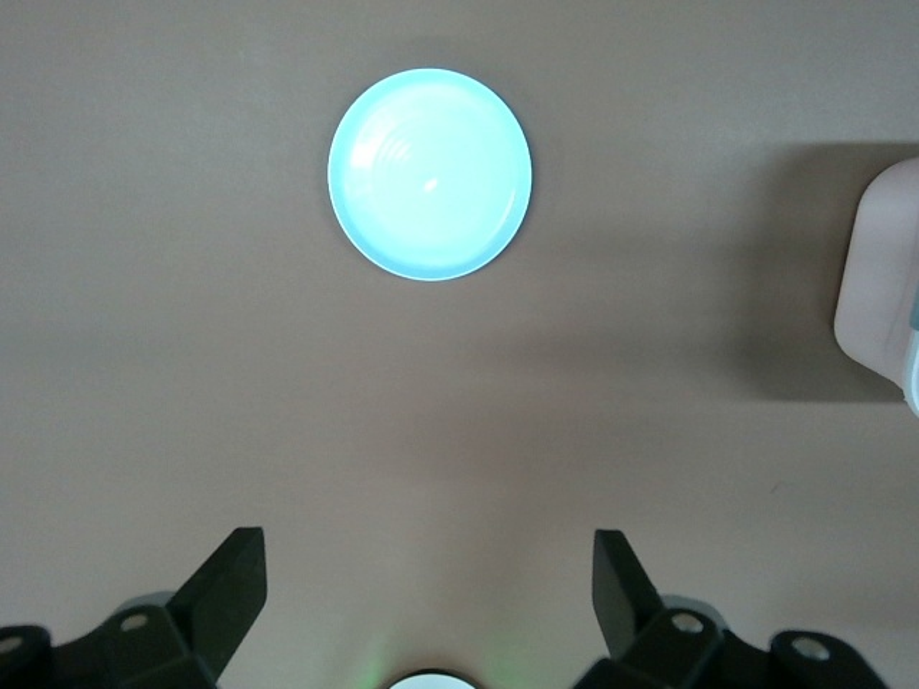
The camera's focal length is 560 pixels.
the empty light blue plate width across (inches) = 7.4
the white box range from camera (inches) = 19.0
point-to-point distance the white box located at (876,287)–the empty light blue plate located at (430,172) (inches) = 16.1
